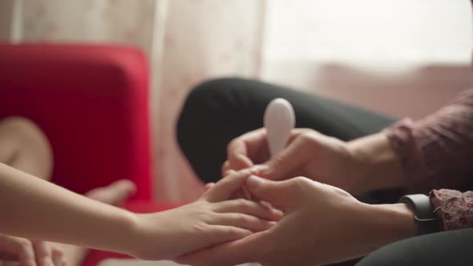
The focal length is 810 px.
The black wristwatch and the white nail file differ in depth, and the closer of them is the black wristwatch.
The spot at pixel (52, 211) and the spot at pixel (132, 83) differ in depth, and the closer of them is the spot at pixel (52, 211).
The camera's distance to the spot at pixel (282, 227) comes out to 748 mm.
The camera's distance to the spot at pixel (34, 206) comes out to 733 mm.
